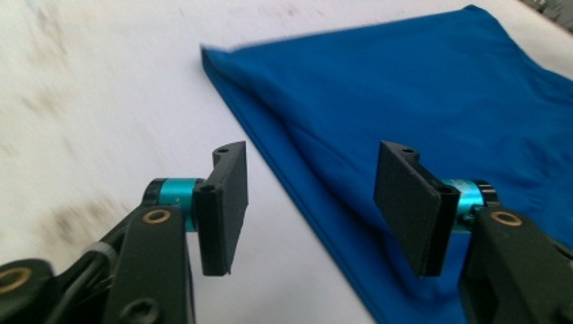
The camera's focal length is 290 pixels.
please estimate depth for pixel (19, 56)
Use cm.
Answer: 15.9 cm
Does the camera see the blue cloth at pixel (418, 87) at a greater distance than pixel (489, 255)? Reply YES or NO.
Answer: YES
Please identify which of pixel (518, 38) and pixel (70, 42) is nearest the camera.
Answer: Pixel (70, 42)
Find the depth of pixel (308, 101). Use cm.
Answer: 19.1 cm
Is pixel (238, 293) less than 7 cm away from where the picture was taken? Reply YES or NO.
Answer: NO
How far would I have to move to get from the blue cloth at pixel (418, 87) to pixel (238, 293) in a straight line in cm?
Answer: 21.6 cm
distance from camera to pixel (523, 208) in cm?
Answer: 19.4 cm
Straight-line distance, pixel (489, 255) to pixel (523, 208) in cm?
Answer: 17.5 cm
